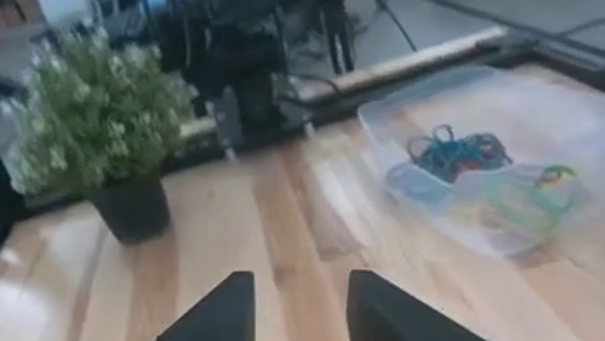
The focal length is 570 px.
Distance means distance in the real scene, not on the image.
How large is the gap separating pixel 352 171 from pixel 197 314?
0.549 m

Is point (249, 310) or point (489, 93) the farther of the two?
point (489, 93)

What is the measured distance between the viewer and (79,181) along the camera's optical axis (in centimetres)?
51.3

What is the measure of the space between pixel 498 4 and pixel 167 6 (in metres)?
4.002

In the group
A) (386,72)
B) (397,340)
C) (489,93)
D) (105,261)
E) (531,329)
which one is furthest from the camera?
(386,72)

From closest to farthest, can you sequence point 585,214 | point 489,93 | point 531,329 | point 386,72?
point 531,329 < point 585,214 < point 489,93 < point 386,72

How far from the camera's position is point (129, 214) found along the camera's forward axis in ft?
1.895

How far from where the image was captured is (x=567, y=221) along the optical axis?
0.467 m

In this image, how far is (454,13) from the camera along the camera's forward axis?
404.5 cm

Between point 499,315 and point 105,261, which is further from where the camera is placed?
point 105,261

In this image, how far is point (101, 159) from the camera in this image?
49.4cm

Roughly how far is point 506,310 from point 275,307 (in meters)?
0.171

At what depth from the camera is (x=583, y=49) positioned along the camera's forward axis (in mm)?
3086

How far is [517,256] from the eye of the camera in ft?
1.456

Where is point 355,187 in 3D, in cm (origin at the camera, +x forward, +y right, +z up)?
(59.4, 5.3, -1.8)

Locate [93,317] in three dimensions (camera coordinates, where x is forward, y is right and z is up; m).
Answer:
(0.496, -0.191, -0.134)

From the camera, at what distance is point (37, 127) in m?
0.487

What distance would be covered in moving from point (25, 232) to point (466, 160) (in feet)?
1.752

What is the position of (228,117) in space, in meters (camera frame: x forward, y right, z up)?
(0.764, -0.101, 0.071)

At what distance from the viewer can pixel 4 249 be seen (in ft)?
2.167

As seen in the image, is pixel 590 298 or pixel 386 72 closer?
pixel 590 298

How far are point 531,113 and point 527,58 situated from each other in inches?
6.18

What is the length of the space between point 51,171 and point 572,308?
16.89 inches
